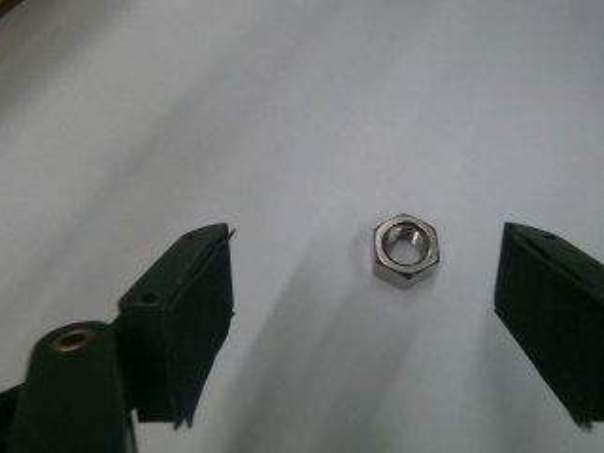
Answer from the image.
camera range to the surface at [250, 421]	0.120 meters
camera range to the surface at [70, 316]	0.139 meters
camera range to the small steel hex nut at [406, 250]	0.136 meters
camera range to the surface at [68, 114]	0.178 meters
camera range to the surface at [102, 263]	0.146 meters
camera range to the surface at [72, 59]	0.193 meters
